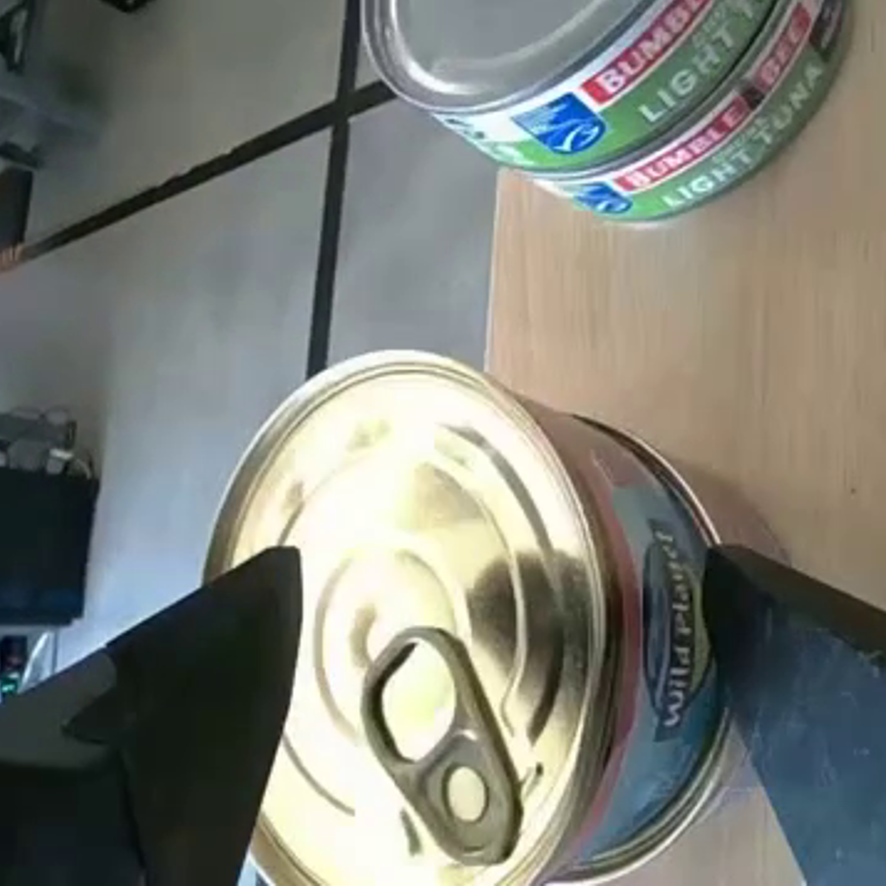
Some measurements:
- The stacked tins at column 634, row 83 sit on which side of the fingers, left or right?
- Right
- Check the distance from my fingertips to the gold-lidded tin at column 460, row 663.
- 0.013m
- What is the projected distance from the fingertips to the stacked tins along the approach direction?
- 0.061m
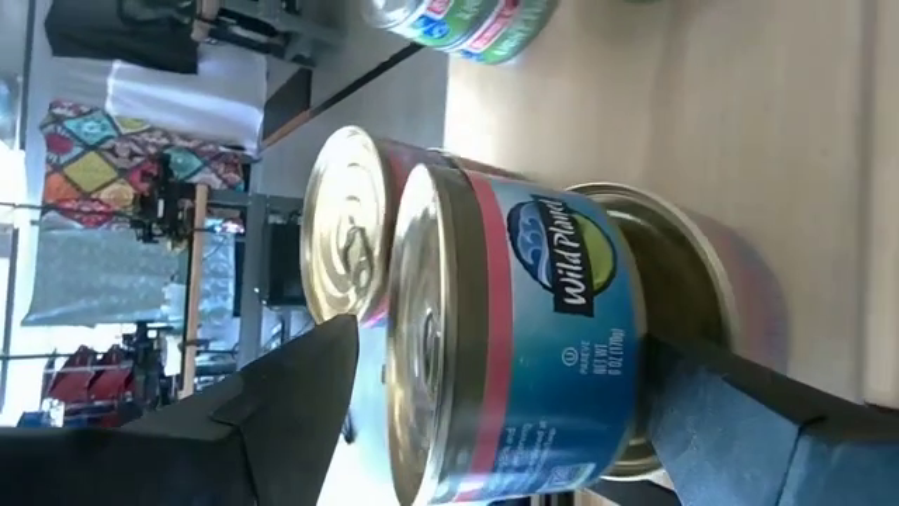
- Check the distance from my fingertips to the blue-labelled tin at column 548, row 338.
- 0.023m
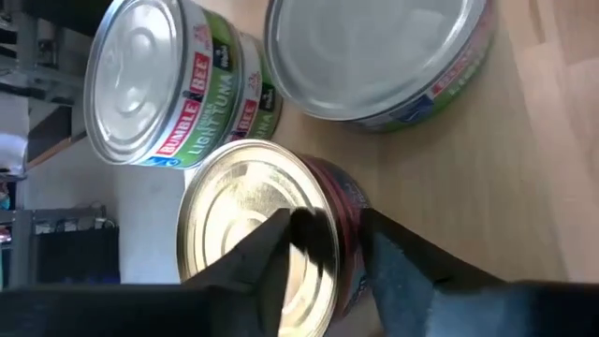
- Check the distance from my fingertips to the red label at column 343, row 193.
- 0.012m
